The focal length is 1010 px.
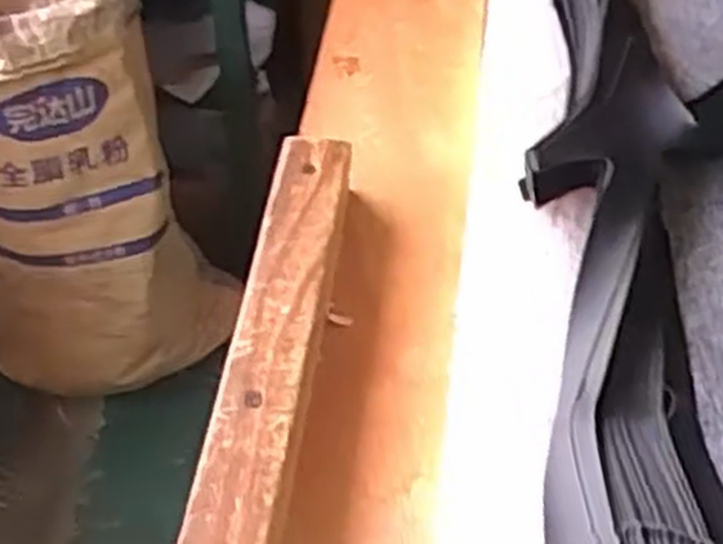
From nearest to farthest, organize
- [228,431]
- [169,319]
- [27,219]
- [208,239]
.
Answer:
[228,431], [27,219], [169,319], [208,239]

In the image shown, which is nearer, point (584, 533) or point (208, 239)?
point (584, 533)

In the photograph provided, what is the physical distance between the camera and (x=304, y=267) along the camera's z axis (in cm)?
52.1

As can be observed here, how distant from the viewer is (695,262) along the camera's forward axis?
0.528 metres

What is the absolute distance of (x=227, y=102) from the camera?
1504mm

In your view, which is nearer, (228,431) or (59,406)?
(228,431)

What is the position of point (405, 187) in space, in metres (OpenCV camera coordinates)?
(0.026, -0.050, 0.605)

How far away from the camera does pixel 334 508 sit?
479mm

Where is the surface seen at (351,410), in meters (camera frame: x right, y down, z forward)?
(-0.005, 0.069, 0.513)

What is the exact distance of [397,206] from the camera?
0.594 m

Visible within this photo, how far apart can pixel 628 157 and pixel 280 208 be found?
183mm

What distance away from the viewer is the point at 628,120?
0.533 m

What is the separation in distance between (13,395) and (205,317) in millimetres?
340

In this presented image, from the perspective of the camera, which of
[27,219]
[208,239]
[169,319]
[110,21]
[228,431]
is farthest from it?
[208,239]

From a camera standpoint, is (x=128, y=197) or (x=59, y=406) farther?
(x=59, y=406)

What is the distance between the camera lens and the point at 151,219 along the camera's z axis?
1.383 meters

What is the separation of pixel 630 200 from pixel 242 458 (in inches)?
9.09

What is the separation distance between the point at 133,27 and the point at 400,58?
0.666 meters

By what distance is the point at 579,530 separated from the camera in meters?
0.418

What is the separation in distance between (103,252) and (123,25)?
31.8 cm

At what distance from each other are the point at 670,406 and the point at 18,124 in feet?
3.139

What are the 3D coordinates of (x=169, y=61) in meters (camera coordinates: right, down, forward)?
(-0.282, -0.310, 1.466)

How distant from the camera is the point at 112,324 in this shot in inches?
57.91
